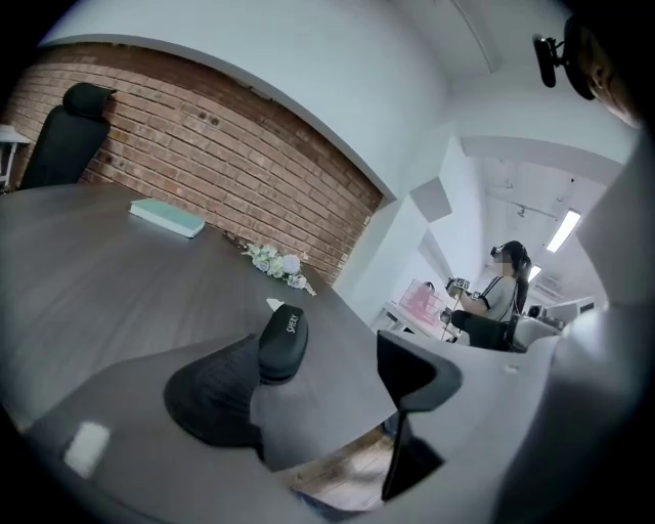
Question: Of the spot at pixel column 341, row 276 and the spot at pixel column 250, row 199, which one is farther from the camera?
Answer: The spot at pixel column 341, row 276.

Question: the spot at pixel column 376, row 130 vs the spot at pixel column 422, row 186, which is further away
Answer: The spot at pixel column 422, row 186.

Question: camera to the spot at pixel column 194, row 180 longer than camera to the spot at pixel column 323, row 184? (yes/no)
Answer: No.

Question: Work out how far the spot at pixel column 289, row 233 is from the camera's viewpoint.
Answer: Approx. 834 millimeters.

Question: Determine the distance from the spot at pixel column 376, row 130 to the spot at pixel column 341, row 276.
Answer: Approx. 943 millimeters.

